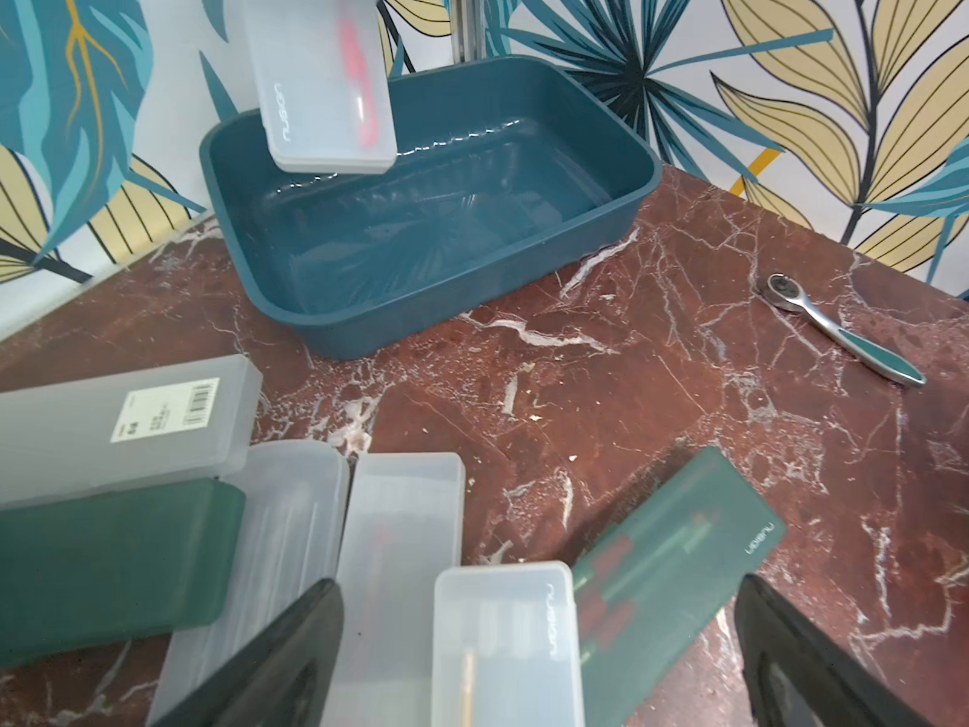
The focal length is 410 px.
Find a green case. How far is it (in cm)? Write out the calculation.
Location: (111, 566)
Edges: (86, 497), (110, 642)
Size in the image = sqrt((110 - 86)**2 + (642 - 497)**2) = 147 px
True size ~ 7.6 cm
Depth = focal length * true size / size in the image = 410 * 7.6 / 147 = 21.2 cm
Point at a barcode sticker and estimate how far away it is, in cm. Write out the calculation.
Location: (176, 407)
Edges: (118, 417), (213, 401)
Size in the image = sqrt((213 - 118)**2 + (417 - 401)**2) = 96 px
True size ~ 5.7 cm
Depth = focal length * true size / size in the image = 410 * 5.7 / 96 = 24.3 cm
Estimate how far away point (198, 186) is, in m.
0.41
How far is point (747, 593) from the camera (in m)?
0.09
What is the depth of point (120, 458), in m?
0.24
